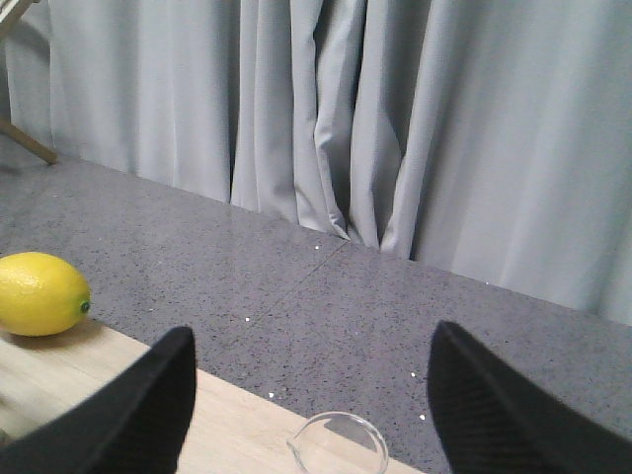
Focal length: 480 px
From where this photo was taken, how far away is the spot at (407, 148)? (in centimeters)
57.4

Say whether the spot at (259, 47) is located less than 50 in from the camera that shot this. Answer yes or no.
Yes.

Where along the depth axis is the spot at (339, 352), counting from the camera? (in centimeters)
43.9

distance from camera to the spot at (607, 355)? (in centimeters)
47.5

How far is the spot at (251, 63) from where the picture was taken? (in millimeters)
627

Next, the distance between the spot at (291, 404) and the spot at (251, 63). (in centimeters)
43.4

